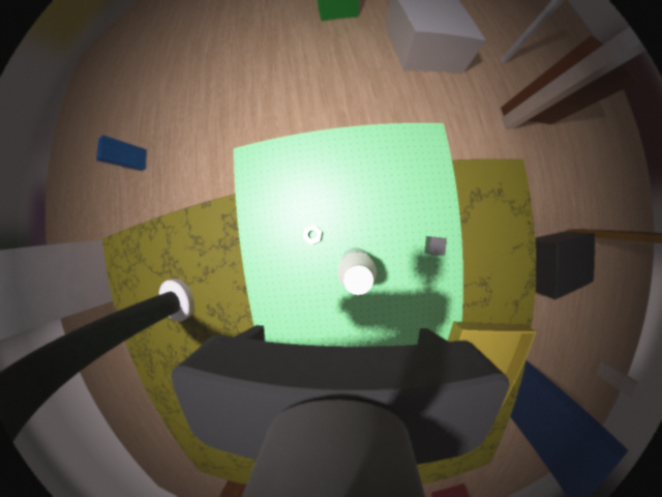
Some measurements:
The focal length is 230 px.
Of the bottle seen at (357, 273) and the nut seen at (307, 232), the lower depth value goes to the bottle.
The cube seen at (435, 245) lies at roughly thirty-four centimetres from the camera.
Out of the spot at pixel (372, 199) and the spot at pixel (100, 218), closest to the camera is the spot at pixel (372, 199).
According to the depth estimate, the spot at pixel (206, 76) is one hundred nineteen centimetres from the camera.
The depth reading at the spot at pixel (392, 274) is thirty-seven centimetres.
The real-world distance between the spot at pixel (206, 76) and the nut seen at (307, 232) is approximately one hundred seventy-three centimetres.
